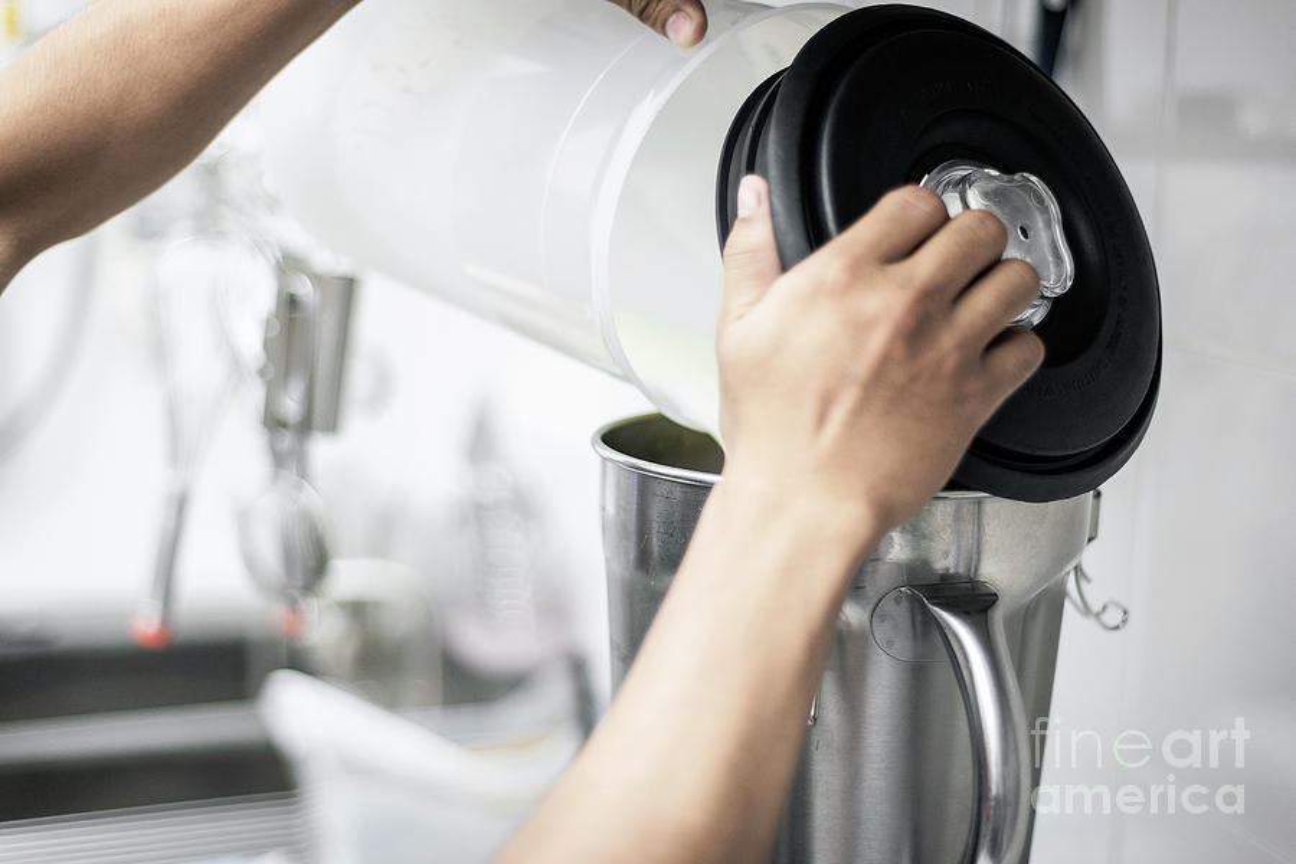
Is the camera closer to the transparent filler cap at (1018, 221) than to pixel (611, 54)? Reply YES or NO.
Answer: YES
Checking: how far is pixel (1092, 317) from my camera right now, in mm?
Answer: 668 millimetres
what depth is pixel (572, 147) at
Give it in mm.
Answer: 738 millimetres
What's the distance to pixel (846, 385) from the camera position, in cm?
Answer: 55.9 centimetres
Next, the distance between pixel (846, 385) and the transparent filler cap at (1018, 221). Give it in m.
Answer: 0.116 metres
